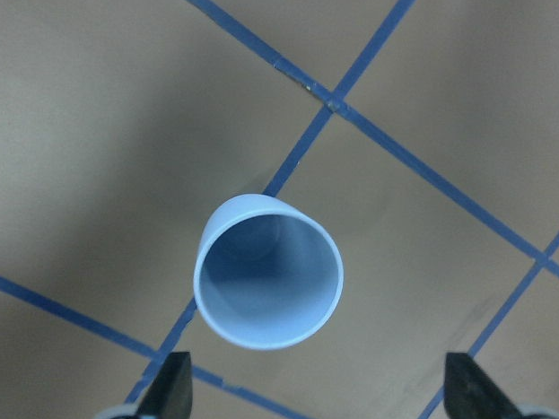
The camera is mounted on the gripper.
What's the camera depth reading for the spot at pixel (127, 355)? Roughly is fine.
=> 14 inches
What's the camera depth reading for the spot at pixel (119, 274)? Roughly is fine.
=> 13 inches
What's the camera depth reading for the spot at pixel (522, 188)? Roughly is fine.
=> 15 inches
What's the camera depth reading for the spot at pixel (130, 394)? Roughly is fine.
=> 14 inches
What's the camera depth reading for the spot at pixel (408, 401)? Roughly is fine.
=> 16 inches
What's the camera depth reading for the spot at pixel (103, 100)? Roughly is fine.
=> 12 inches
Can you estimate how far the spot at pixel (127, 355) is from the spot at pixel (119, 274)? Roughly is fine.
=> 3 inches
what is distance of the spot at pixel (40, 117) to the camera
Roughly is fine.
=> 12 inches
